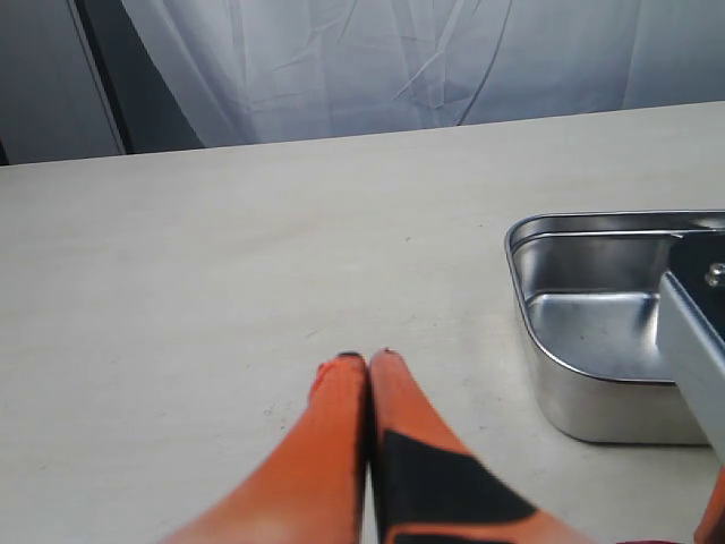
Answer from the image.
quick q: pixel column 169, row 238 farther from cam than pixel column 199, row 128? (yes/no) No
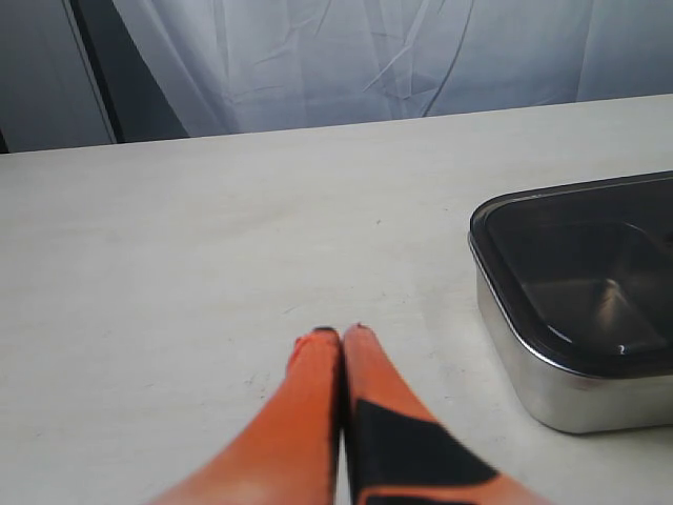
quick q: pixel column 379, row 465 farther from cam than pixel column 181, row 386? (yes/no) No
